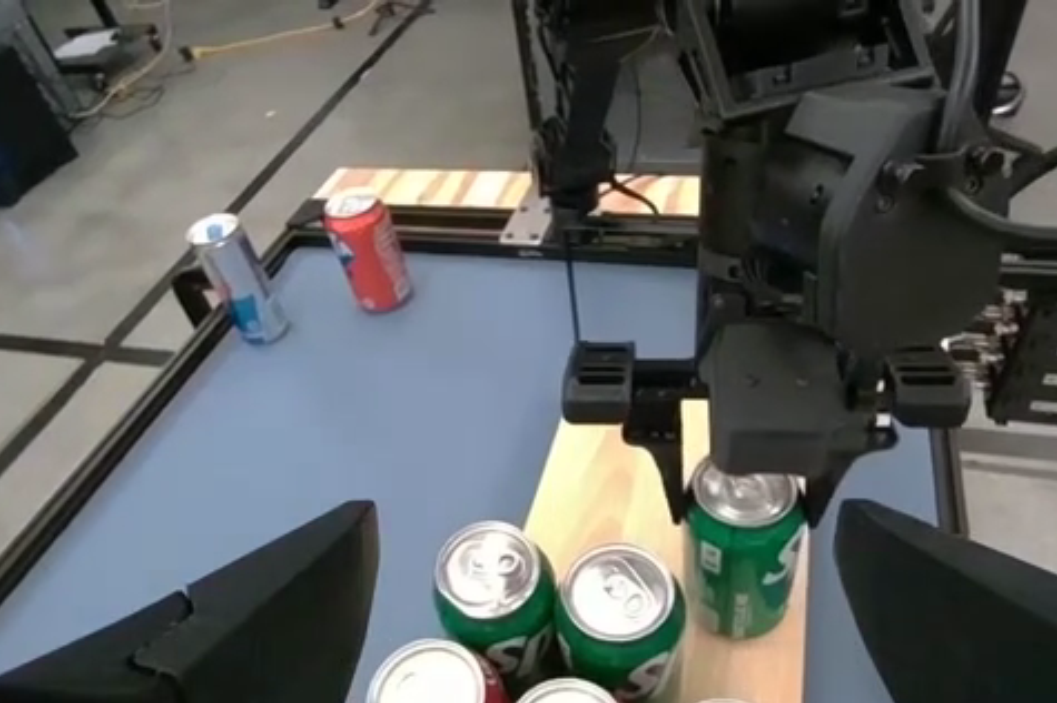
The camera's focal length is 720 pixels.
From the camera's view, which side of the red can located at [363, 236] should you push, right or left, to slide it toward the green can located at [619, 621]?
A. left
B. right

A. left

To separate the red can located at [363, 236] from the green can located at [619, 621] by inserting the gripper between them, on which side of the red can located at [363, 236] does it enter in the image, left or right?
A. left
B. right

B. right

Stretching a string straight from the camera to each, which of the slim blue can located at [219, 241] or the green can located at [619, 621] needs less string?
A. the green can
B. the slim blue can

A. the green can

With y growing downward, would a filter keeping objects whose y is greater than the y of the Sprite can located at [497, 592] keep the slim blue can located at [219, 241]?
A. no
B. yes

A. no

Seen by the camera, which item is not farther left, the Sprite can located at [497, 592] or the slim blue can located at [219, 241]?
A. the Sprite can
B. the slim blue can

A. the Sprite can

